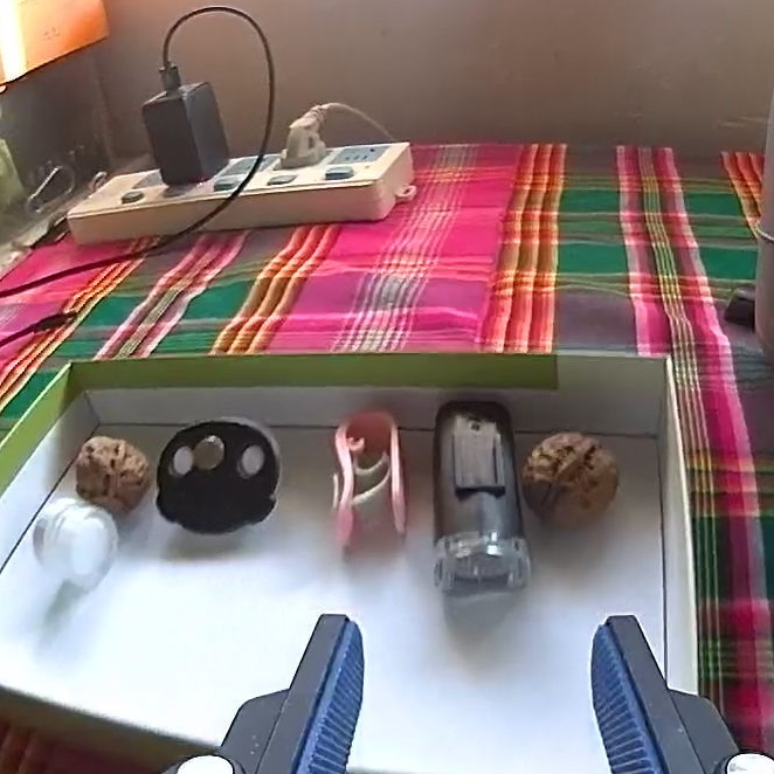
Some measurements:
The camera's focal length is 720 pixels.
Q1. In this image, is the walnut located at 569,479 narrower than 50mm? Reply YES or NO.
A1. YES.

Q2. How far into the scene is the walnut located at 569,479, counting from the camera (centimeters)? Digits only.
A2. 21.3

